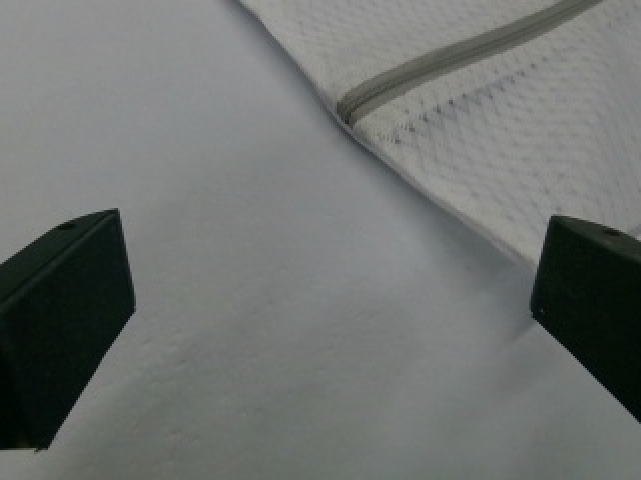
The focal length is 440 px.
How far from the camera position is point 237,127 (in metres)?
0.16

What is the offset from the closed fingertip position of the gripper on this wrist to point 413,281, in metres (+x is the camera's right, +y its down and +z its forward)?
(0.023, 0.011, 0.023)

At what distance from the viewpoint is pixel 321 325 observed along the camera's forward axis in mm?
128

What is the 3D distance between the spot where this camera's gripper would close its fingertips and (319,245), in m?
0.03

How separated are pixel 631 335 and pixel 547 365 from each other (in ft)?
0.17

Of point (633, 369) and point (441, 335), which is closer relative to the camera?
point (633, 369)

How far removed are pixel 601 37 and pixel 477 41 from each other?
55mm

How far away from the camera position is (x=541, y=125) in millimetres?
166

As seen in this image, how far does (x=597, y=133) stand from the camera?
0.542ft

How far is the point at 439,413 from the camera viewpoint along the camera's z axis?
4.62 inches

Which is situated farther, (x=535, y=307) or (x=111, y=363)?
(x=111, y=363)

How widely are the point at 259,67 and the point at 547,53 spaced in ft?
0.40

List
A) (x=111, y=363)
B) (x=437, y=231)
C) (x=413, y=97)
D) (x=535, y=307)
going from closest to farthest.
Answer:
(x=535, y=307) < (x=111, y=363) < (x=437, y=231) < (x=413, y=97)

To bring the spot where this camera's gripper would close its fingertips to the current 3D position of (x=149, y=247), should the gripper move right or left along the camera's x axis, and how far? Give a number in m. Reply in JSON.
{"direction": "left", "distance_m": 0.061}

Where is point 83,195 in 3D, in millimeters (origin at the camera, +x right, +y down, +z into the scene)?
(-83, -16, 148)

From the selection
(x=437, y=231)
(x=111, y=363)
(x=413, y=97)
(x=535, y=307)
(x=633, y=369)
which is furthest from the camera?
(x=413, y=97)

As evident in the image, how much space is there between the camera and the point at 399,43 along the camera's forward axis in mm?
186

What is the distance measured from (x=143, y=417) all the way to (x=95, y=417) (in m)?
0.01

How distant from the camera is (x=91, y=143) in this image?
159 mm

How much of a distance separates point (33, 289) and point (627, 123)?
19.7 cm

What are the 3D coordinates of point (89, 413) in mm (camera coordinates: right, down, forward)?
(-62, 47, 114)

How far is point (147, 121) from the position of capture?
16.5 centimetres

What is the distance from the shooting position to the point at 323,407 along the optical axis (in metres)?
0.12

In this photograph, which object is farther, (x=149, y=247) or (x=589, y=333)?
(x=149, y=247)

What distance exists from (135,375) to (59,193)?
7.3 cm

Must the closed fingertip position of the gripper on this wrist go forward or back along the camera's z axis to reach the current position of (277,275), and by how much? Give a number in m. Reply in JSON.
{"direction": "forward", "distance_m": 0.023}

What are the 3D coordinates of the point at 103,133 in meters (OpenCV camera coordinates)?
(-0.083, -0.041, 0.162)
